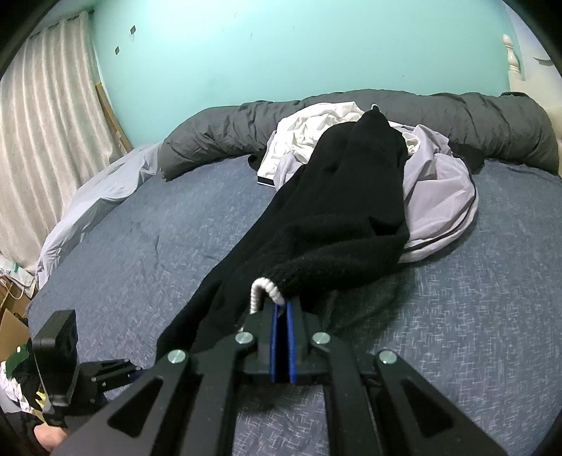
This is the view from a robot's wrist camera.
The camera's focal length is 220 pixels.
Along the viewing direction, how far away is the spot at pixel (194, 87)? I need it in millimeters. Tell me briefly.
Its depth is about 997 millimetres.
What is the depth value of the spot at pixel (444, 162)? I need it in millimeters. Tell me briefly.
It's roughly 321 millimetres from the lens.
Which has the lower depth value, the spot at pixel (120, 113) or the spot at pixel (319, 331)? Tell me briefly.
I'd say the spot at pixel (319, 331).
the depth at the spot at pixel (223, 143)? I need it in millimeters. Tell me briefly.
It's about 782 millimetres away.
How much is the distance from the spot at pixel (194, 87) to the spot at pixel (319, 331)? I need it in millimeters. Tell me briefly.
1443 millimetres or so.
